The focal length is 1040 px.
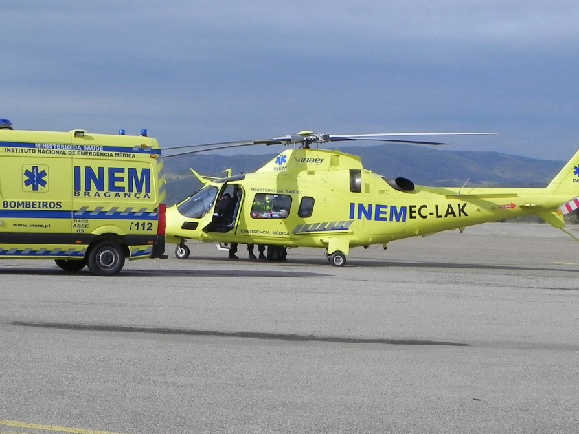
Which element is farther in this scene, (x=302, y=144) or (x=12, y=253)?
(x=302, y=144)

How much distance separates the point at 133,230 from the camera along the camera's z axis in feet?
62.7

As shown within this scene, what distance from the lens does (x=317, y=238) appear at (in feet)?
79.4

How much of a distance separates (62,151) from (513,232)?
1453 inches

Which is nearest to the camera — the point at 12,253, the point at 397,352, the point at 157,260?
the point at 397,352

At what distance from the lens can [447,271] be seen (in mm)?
23132

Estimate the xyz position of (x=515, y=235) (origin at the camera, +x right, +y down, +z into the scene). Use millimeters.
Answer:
(10368, 847, 48459)

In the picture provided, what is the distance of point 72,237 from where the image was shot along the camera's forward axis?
18634 mm

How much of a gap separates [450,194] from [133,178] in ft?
28.6

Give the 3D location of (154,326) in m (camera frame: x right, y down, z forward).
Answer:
(-1.52, 1.24, 11.69)

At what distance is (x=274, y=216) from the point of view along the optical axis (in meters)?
24.2

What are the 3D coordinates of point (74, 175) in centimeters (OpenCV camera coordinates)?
(-389, -75, 1861)

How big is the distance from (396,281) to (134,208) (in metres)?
5.10

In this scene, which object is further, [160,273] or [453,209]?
[453,209]

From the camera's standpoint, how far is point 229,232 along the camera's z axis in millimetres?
24164

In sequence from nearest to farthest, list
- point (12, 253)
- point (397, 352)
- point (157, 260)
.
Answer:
point (397, 352) < point (12, 253) < point (157, 260)

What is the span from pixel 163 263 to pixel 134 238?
12.4 feet

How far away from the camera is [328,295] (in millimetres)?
16271

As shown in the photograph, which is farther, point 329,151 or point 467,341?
point 329,151

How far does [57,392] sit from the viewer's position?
7.73 metres

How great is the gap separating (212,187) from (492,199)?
21.9ft

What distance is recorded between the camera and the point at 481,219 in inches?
981

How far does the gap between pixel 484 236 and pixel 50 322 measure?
37.5 meters
